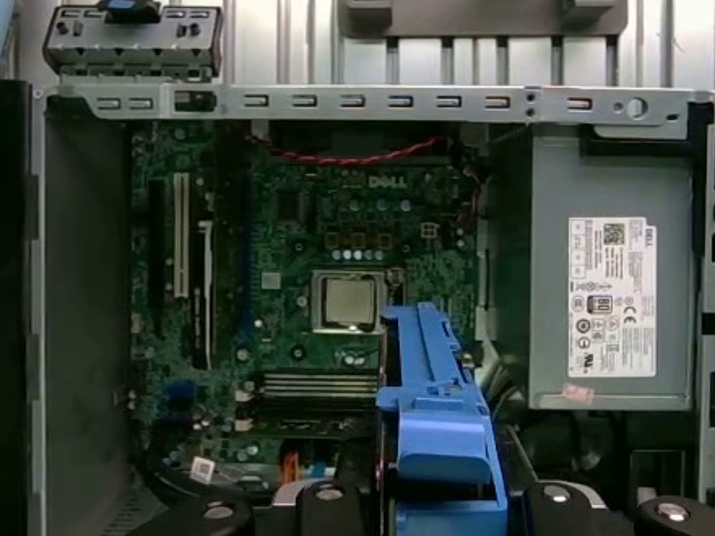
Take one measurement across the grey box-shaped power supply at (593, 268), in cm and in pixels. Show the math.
Physical size ≈ 11.5 cm
Endpoints: (593, 156), (593, 393)
Size in pixels = 393 - 156 = 237 px
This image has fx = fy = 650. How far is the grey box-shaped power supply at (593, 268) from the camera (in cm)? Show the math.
Distance from the camera = focal length · physical size / size in pixels = 650 · 11.5 / 237 = 31.5 cm
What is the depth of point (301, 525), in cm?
9.9
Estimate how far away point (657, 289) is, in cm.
30.8
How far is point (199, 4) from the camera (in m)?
0.464
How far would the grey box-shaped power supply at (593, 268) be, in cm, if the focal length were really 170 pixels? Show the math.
Distance from the camera = focal length · physical size / size in pixels = 170 · 11.5 / 237 = 8.2 cm
